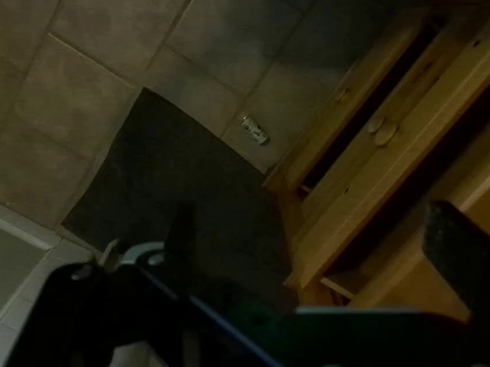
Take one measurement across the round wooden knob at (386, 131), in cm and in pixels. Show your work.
Actual span ≈ 4.4 cm
Opposite edges: (375, 145), (393, 123)
Apparent span = √((393 - 375)² + (145 - 123)²) = 28 px
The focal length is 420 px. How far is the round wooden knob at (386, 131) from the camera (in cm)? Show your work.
Depth = focal length × actual span / apparent span = 420 × 4.4 / 28 = 66.0 cm
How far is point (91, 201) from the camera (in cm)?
149.6
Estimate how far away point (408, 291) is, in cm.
54.2
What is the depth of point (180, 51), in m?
1.313
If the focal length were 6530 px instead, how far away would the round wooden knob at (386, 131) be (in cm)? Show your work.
Depth = focal length × actual span / apparent span = 6530 × 4.4 / 28 = 1026.1 cm
